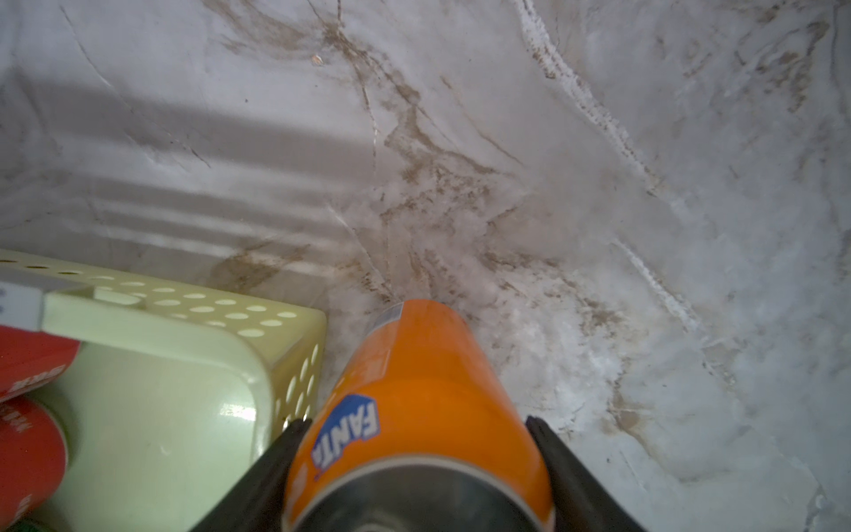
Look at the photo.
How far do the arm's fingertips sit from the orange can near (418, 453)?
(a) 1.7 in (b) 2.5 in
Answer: a
